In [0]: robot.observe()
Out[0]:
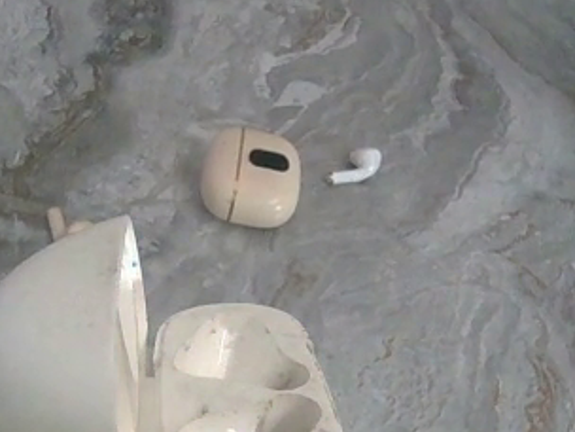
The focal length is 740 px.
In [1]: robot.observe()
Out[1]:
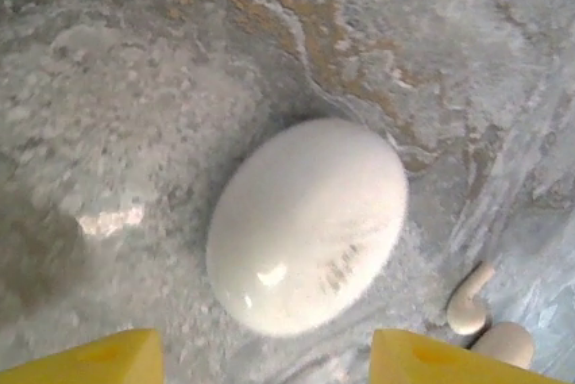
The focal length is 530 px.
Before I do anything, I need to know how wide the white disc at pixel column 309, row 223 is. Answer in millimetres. 47 mm.
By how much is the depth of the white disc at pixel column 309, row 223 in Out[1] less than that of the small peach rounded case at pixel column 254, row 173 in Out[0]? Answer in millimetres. 228 mm.
